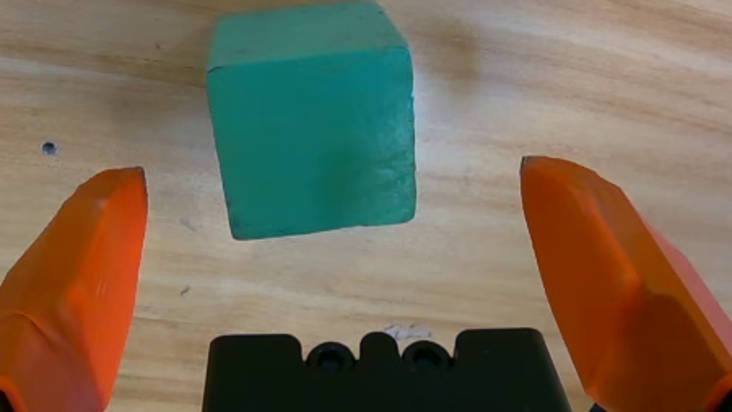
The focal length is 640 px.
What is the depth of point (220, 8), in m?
0.157
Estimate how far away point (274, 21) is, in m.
0.147
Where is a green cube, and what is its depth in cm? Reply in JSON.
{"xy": [309, 83], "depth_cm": 12.4}
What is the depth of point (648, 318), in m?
0.096
